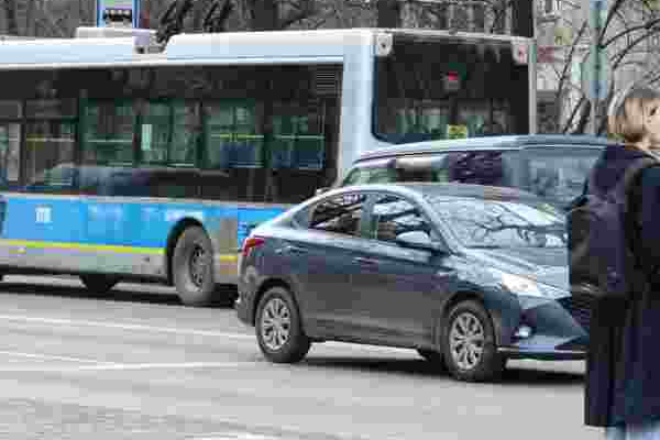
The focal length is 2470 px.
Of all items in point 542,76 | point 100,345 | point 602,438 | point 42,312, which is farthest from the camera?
point 542,76

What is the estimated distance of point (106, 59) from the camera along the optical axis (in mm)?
30092

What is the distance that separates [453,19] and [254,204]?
5328 millimetres

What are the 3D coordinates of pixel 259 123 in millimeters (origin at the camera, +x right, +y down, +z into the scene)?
(-796, -1080, 27699)

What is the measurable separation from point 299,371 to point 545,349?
2419 mm

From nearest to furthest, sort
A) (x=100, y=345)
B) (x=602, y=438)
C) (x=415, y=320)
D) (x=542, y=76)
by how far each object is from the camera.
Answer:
(x=602, y=438), (x=415, y=320), (x=100, y=345), (x=542, y=76)

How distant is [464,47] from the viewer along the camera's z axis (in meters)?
27.5

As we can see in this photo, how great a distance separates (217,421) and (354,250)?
5.07 meters

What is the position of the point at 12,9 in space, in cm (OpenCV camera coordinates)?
(-641, -426, 4979)

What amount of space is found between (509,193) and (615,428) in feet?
31.4

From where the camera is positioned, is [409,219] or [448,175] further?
[448,175]

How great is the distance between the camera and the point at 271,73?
27634 mm

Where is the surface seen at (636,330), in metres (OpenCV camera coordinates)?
(1.18, 0.42, 9.49)

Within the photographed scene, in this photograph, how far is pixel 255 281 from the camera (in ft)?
66.0

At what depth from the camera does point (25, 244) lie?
1222 inches

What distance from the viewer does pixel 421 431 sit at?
572 inches

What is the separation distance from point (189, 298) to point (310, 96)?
312cm

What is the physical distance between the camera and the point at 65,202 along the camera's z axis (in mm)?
30472

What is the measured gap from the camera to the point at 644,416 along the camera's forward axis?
952 cm

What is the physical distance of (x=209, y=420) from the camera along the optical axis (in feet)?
46.7

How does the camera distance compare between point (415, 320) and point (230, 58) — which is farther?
point (230, 58)

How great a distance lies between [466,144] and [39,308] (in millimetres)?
7312

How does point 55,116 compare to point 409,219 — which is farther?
point 55,116
